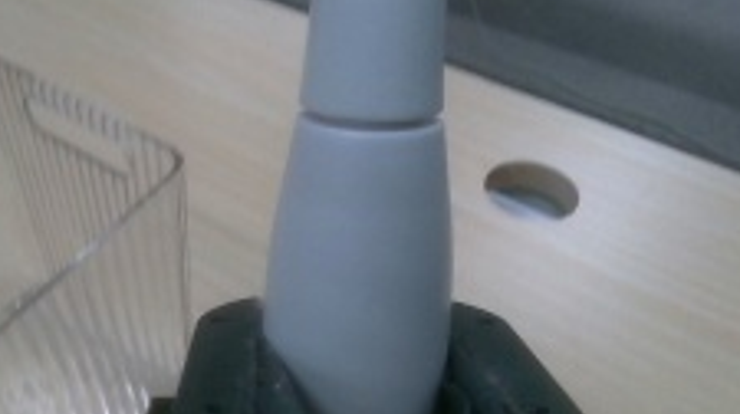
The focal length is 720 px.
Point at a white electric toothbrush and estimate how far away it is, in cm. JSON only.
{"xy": [360, 248], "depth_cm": 8.1}
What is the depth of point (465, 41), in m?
1.821
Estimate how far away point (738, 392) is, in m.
0.307
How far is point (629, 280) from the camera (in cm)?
34.9
